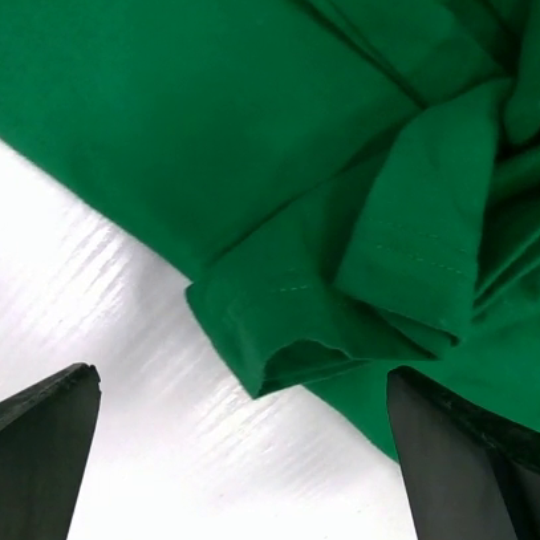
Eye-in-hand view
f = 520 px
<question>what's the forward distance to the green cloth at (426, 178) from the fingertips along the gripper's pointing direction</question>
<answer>I'd say 1.0 inches.</answer>
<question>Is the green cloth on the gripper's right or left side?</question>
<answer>For the green cloth, it's right.</answer>
